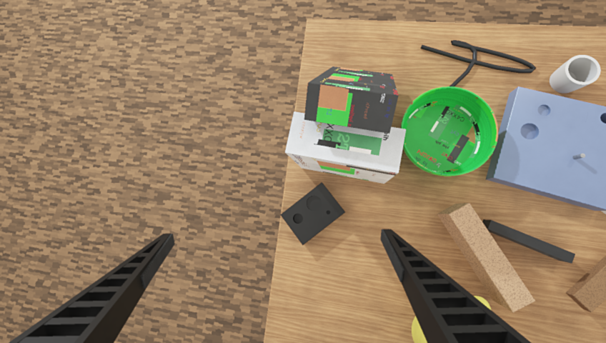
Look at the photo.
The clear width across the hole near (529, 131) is 2.3 centimeters.
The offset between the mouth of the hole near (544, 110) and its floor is 0.5 centimeters.
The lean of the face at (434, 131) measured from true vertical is 90 deg.
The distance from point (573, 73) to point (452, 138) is 19.6 centimeters.
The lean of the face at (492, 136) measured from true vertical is 6 deg.
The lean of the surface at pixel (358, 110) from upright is 58 deg.
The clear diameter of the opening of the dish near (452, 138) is 12.0 centimeters.
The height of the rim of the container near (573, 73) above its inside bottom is 3.4 centimeters.
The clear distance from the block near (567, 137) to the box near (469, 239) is 5.7 centimeters.
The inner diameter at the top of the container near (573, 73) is 3.5 centimeters.
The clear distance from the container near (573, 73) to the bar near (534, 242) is 21.3 centimeters.
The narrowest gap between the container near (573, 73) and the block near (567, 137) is 1.6 centimeters.
